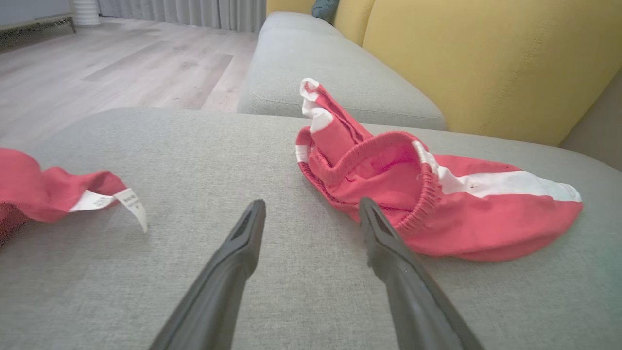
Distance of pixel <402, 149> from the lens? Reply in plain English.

I'd say 18.4cm.

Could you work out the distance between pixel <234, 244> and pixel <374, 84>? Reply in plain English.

Looks like 68.2cm.

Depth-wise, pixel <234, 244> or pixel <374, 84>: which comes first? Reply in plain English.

Pixel <234, 244>, I think.

